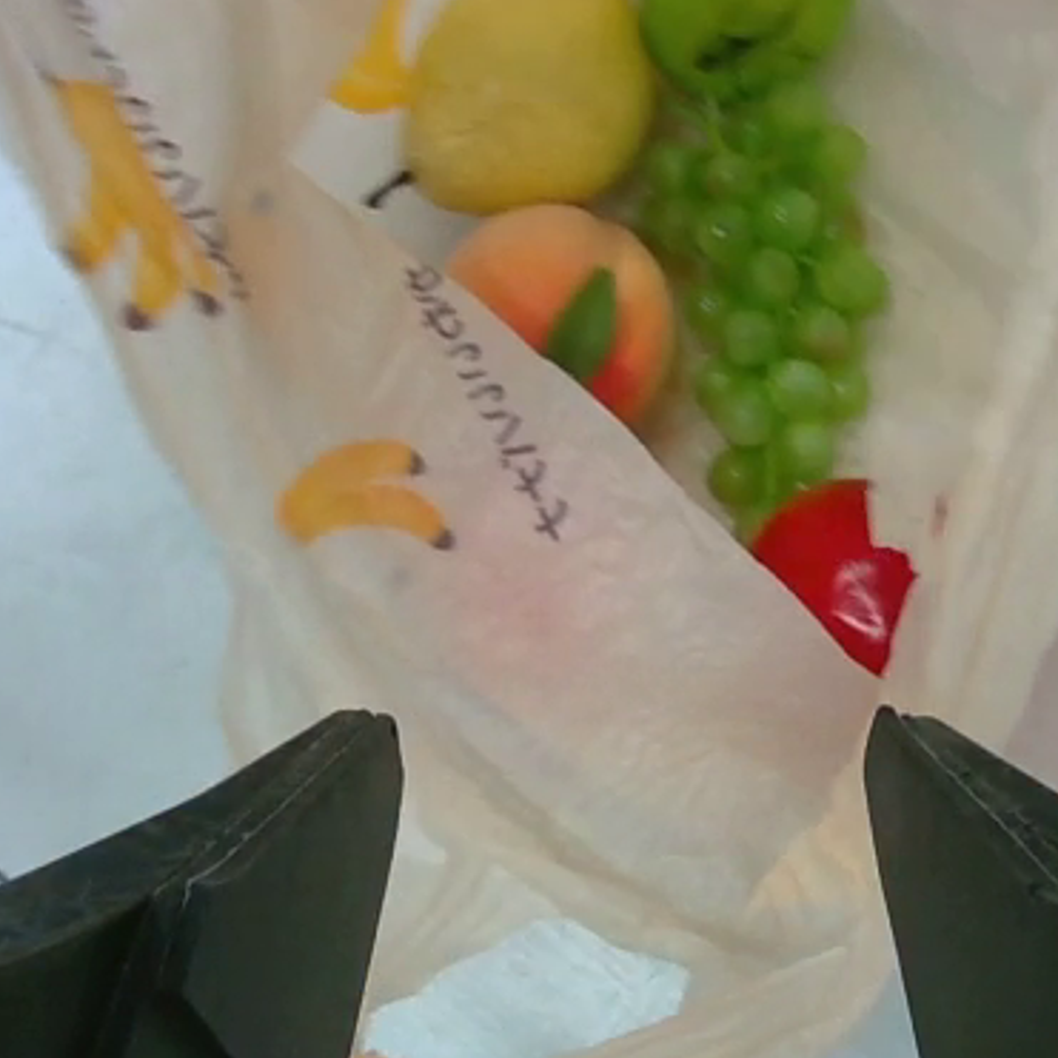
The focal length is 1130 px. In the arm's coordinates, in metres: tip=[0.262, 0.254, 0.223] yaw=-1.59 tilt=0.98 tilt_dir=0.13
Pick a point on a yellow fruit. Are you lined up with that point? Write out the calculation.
Yellow fruit: pixel (534, 95)
Going straight down, the gripper lands at: (715, 705)
Error right in the image ≈ -0.063 m
Error up in the image ≈ 0.182 m
Image right, in the arm's axes = (cos(yaw), sin(yaw)) = (cos(-1.59), sin(-1.59)) = (-0.019, -1.000)
Image up, in the arm's axes = (-sin(yaw), cos(yaw)) = (1.000, -0.019)
Move = error right * image right + error up * image up = -0.063 * (-0.019, -1.000) + 0.182 * (1.000, -0.019) = (0.183, 0.060) m
Target = tip + move = (0.262, 0.254) + (0.183, 0.060) = (0.445, 0.314) m
Length of the move = sqrt(0.183^2 + 0.060^2) = 0.193 m
Lined up (within 0.02 m)? 0.193 >= 0.02, so no
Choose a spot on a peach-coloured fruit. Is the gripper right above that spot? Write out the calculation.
Peach-coloured fruit: pixel (529, 260)
Going straight down, the gripper lands at: (715, 705)
Error right in the image ≈ -0.059 m
Error up in the image ≈ 0.125 m
Image right, in the arm's axes = (cos(yaw), sin(yaw)) = (cos(-1.59), sin(-1.59)) = (-0.019, -1.000)
Image up, in the arm's axes = (-sin(yaw), cos(yaw)) = (1.000, -0.019)
Move = error right * image right + error up * image up = -0.059 * (-0.019, -1.000) + 0.125 * (1.000, -0.019) = (0.126, 0.057) m
Target = tip + move = (0.262, 0.254) + (0.126, 0.057) = (0.388, 0.311) m
Length of the move = sqrt(0.126^2 + 0.057^2) = 0.138 m
Lined up (within 0.02 m)? 0.138 >= 0.02, so no
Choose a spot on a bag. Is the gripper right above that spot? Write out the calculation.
Bag: pixel (1010, 126)
Going straight down, the gripper lands at: (715, 705)
Error right in the image ≈ 0.083 m
Error up in the image ≈ 0.187 m
Image right, in the arm's axes = (cos(yaw), sin(yaw)) = (cos(-1.59), sin(-1.59)) = (-0.019, -1.000)
Image up, in the arm's axes = (-sin(yaw), cos(yaw)) = (1.000, -0.019)
Move = error right * image right + error up * image up = 0.083 * (-0.019, -1.000) + 0.187 * (1.000, -0.019) = (0.185, -0.087) m
Target = tip + move = (0.262, 0.254) + (0.185, -0.087) = (0.447, 0.167) m
Length of the move = sqrt(0.185^2 + (-0.087)^2) = 0.204 m
Lined up (within 0.02 m)? 0.204 >= 0.02, so no
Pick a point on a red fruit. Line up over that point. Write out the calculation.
Red fruit: pixel (814, 546)
Going straight down, the gripper lands at: (715, 705)
Error right in the image ≈ 0.020 m
Error up in the image ≈ 0.043 m
Image right, in the arm's axes = (cos(yaw), sin(yaw)) = (cos(-1.59), sin(-1.59)) = (-0.019, -1.000)
Image up, in the arm's axes = (-sin(yaw), cos(yaw)) = (1.000, -0.019)
Move = error right * image right + error up * image up = 0.020 * (-0.019, -1.000) + 0.043 * (1.000, -0.019) = (0.043, -0.021) m
Target = tip + move = (0.262, 0.254) + (0.043, -0.021) = (0.305, 0.233) m
Length of the move = sqrt(0.043^2 + (-0.021)^2) = 0.048 m
Lined up to begin with (within 0.02 m)? 0.048 >= 0.02, so no
